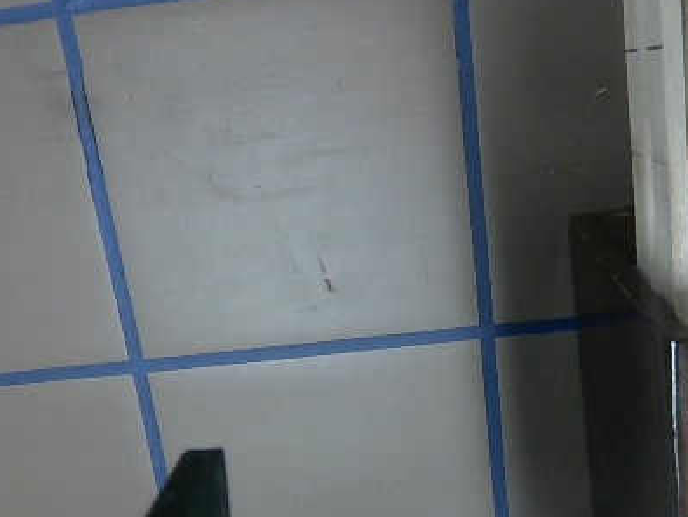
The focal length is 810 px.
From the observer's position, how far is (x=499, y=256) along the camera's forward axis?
51.6 centimetres

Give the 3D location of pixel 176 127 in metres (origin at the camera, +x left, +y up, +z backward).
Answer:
(0.103, 0.081, -0.512)

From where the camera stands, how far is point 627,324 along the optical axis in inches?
14.94

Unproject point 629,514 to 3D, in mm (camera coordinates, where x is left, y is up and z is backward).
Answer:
(-155, -139, -428)

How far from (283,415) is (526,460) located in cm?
17.0

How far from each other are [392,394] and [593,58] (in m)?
0.252

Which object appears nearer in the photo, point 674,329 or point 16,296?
point 674,329

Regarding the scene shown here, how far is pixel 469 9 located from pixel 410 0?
0.118 feet

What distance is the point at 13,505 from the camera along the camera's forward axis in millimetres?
582

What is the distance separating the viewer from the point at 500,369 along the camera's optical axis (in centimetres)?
53.3

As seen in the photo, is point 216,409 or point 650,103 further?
point 216,409

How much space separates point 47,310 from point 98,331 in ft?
0.115

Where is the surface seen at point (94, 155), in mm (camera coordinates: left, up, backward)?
(156, 65, -521)

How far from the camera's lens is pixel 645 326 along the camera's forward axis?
1.140 ft

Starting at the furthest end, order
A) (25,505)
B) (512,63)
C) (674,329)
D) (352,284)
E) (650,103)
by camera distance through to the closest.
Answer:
1. (25,505)
2. (352,284)
3. (512,63)
4. (650,103)
5. (674,329)

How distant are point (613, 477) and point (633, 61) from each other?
0.239 metres

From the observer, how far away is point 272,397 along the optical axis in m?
0.549

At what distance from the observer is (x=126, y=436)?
1.849 ft

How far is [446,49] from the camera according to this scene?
489 mm

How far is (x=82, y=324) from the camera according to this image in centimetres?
54.7

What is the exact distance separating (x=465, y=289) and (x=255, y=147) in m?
0.163

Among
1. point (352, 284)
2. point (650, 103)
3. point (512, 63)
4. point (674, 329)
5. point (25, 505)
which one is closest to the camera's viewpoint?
point (674, 329)

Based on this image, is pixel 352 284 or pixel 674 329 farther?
pixel 352 284
